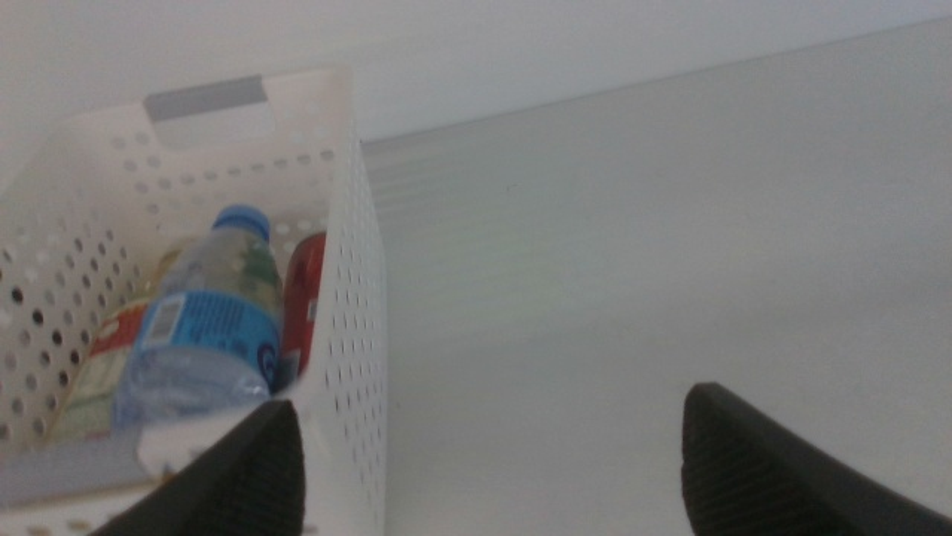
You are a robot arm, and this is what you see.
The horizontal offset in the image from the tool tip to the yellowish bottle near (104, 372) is 18.4 centimeters left.
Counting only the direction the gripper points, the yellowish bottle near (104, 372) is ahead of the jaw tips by 19.0 centimeters.
